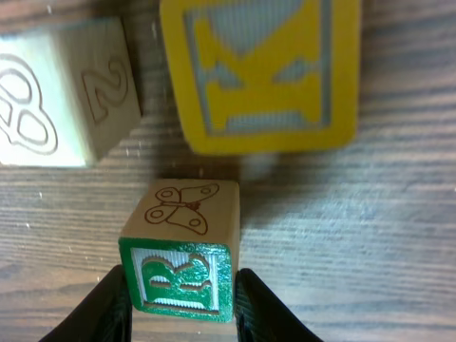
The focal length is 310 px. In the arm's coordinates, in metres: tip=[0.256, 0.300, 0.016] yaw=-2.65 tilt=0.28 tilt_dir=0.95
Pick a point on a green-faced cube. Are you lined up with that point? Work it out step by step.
Green-faced cube: at (180, 237)
Spot straight below the gripper: (190, 282)
Gap right in the image ≈ -0.002 m
Gap up in the image ≈ 0.024 m
Image right, in the arm's axes = (cos(yaw), sin(yaw)) = (cos(-2.65), sin(-2.65)) = (-0.882, -0.472)
Image up, in the arm's axes = (-sin(yaw), cos(yaw)) = (0.472, -0.882)
Move = gap right × image right + gap up × image up = -0.002 × (-0.882, -0.472) + 0.024 × (0.472, -0.882) = (0.013, -0.020) m
Target = tip + move = (0.256, 0.300) + (0.013, -0.020) = (0.269, 0.280) m
Length of the move = √(0.013² + (-0.020)²) = 0.024 m
Lined up (within 0.02 m)? 0.024 ≥ 0.02, so no
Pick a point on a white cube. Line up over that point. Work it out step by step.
White cube: at (47, 77)
Spot straight below the gripper: (190, 282)
Gap right in the image ≈ -0.029 m
Gap up in the image ≈ 0.062 m
Image right, in the arm's axes = (cos(yaw), sin(yaw)) = (cos(-2.65), sin(-2.65)) = (-0.882, -0.472)
Image up, in the arm's axes = (-sin(yaw), cos(yaw)) = (0.472, -0.882)
Move = gap right × image right + gap up × image up = -0.029 × (-0.882, -0.472) + 0.062 × (0.472, -0.882) = (0.055, -0.041) m
Target = tip + move = (0.256, 0.300) + (0.055, -0.041) = (0.311, 0.259) m
Length of the move = √(0.055² + (-0.041)²) = 0.069 m
Lined up before the move (within 0.02 m)? 0.069 ≥ 0.02, so no
